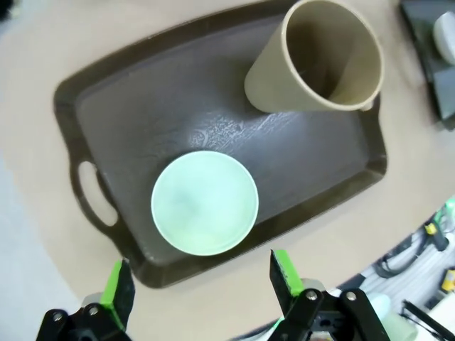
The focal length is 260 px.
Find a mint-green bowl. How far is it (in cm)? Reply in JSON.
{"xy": [205, 202], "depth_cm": 31.5}
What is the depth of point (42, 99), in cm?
27.5
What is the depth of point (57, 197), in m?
0.30
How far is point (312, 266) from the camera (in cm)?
36.8
